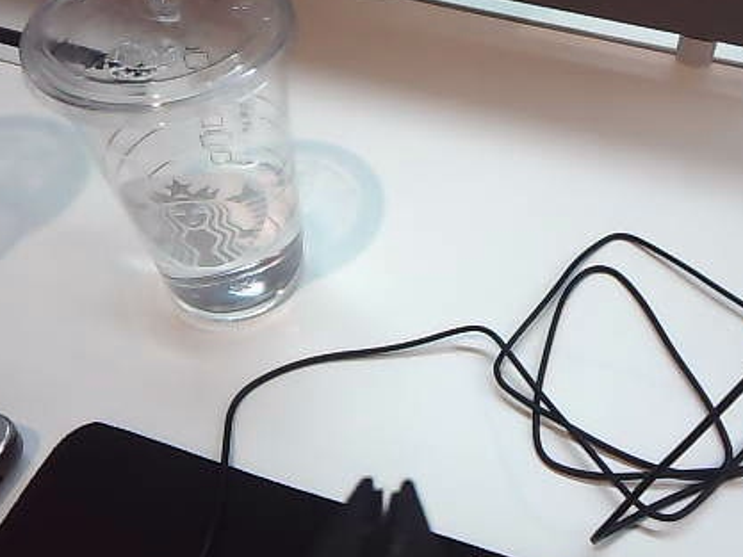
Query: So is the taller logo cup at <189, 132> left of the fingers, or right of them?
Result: left
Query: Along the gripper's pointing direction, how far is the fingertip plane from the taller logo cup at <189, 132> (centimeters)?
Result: around 19.3cm
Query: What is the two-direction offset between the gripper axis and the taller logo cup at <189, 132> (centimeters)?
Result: 9.3cm left, 4.8cm down
